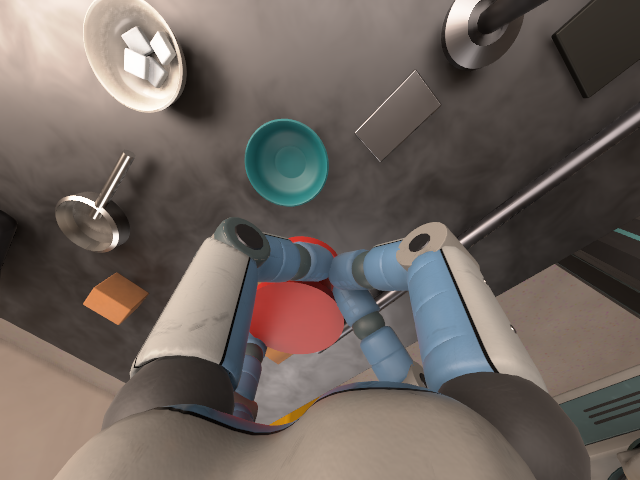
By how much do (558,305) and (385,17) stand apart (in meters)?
1.75

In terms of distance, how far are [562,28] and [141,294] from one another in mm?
653

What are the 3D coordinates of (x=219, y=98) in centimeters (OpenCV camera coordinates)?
(-12.1, -17.0, 28.8)

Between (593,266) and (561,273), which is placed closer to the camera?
(593,266)

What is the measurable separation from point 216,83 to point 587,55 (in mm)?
395

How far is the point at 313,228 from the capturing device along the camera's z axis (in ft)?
1.16

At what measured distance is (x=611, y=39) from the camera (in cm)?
23.7

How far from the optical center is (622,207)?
31.5 cm

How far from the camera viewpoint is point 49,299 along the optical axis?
0.45 meters

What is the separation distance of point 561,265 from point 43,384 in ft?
10.00

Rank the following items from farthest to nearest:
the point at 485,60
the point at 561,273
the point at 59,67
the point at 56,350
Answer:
the point at 56,350, the point at 561,273, the point at 59,67, the point at 485,60

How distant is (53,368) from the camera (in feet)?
5.99

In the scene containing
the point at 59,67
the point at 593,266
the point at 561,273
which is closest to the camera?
the point at 59,67

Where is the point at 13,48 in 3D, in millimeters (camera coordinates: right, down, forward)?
(-355, -222, 278)

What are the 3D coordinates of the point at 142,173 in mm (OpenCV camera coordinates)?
(-247, -93, 334)

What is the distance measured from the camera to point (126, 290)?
1.326 ft

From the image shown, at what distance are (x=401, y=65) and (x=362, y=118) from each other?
6.4 cm

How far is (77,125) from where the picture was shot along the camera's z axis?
0.31m

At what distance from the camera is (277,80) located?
276 millimetres

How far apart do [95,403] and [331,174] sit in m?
2.71

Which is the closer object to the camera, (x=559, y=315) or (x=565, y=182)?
(x=565, y=182)

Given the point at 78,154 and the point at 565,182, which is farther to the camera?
the point at 78,154

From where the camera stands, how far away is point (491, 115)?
0.28 m
